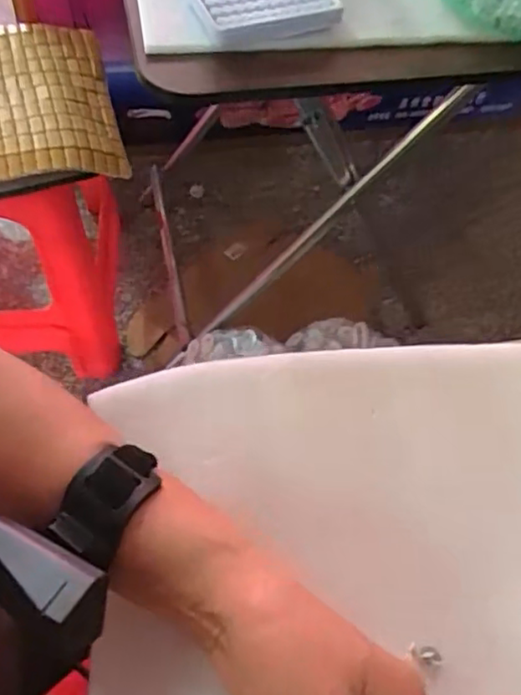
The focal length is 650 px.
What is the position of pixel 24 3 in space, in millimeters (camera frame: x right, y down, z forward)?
(-446, -649, 1153)

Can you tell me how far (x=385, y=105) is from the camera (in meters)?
1.483

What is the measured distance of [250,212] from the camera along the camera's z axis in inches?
56.31

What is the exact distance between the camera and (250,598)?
0.955ft

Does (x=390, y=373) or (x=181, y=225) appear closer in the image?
(x=390, y=373)

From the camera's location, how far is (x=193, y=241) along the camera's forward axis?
141.8 cm

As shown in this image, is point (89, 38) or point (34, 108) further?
point (89, 38)

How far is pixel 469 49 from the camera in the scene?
2.122 feet

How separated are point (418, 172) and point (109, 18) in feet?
2.676

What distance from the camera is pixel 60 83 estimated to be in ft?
2.967

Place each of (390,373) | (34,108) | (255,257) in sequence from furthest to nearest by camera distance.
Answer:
(255,257) > (34,108) > (390,373)

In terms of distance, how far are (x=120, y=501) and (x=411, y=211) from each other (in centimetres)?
141.3

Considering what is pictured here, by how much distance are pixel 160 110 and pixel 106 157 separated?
58.3 cm

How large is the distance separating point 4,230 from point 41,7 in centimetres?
46.2

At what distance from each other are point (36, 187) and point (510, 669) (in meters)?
0.733

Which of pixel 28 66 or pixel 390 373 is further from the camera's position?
pixel 28 66

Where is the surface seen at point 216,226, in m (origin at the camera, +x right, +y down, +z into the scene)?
(-0.100, -0.272, 1.435)

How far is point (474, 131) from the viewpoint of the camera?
1.588 meters

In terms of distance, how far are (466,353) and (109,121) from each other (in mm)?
702

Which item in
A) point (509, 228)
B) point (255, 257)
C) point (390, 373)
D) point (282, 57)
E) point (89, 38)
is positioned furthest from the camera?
point (509, 228)

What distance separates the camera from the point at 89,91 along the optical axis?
0.914 metres

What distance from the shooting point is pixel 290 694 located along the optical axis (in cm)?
27.3

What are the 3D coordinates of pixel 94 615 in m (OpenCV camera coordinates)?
(-0.075, 0.120, 0.300)
